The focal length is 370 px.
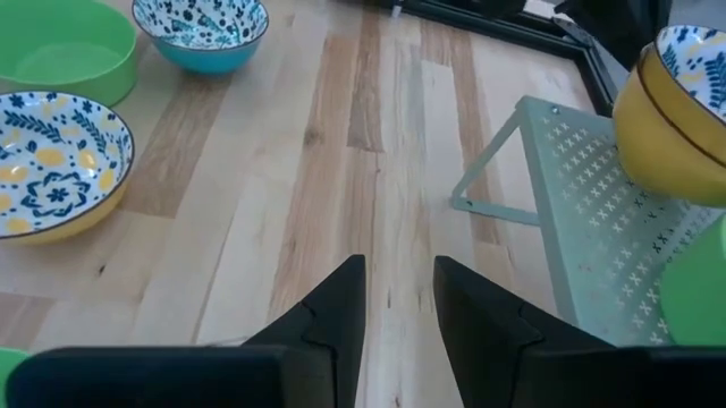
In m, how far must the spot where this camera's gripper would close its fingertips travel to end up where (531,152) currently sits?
0.174

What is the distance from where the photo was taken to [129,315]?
252mm

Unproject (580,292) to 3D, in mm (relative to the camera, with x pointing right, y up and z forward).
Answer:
(107, -42, 183)

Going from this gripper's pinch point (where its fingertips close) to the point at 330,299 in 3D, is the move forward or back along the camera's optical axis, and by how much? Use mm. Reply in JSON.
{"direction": "back", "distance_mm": 33}

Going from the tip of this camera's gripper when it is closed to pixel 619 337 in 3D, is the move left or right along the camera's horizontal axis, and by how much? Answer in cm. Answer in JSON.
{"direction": "right", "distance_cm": 11.1}

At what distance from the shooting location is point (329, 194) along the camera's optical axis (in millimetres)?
347

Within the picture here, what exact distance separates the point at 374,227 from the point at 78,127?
24.9cm

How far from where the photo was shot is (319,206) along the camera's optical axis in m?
0.336

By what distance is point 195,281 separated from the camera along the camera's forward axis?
275 mm

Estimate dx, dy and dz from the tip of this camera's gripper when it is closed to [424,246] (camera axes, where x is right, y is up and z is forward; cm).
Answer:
(4.4, -1.7, 23.1)

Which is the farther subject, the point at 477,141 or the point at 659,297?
the point at 477,141

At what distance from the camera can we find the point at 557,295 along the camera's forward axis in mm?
190

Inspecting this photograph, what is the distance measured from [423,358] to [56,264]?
275mm

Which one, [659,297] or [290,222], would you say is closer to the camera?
[659,297]

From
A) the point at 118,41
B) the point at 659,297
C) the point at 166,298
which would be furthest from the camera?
the point at 118,41

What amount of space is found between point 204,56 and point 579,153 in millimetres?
323

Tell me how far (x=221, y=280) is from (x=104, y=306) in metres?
0.077

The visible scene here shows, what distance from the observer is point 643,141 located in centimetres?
21.4

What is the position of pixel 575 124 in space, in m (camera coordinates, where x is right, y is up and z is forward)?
(0.151, 0.060, 0.264)

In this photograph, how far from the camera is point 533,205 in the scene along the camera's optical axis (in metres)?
0.403

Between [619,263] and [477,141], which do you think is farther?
[477,141]

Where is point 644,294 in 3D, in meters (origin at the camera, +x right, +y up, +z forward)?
(0.147, -0.045, 0.193)

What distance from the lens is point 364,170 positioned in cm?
37.2

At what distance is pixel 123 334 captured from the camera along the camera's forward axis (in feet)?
0.804

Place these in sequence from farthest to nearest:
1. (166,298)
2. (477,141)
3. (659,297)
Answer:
1. (477,141)
2. (166,298)
3. (659,297)

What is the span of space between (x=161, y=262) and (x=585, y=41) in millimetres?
709

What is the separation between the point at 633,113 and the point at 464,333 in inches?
8.33
